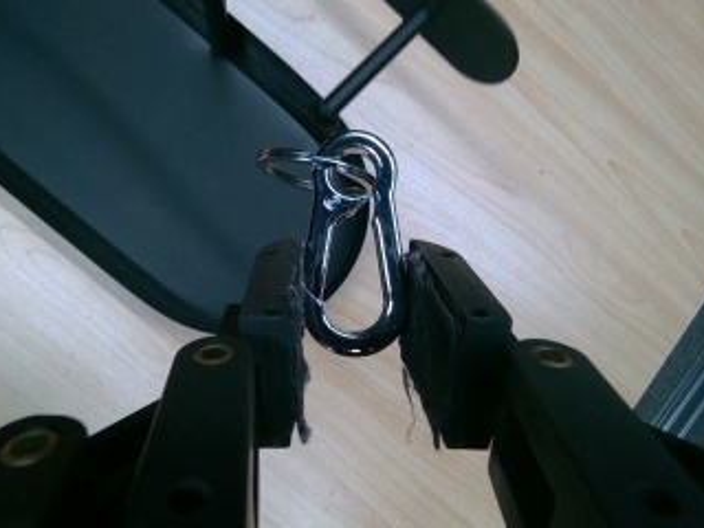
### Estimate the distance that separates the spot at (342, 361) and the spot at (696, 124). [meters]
0.317

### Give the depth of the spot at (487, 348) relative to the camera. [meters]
0.075

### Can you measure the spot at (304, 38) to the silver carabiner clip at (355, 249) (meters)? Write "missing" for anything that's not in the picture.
0.141

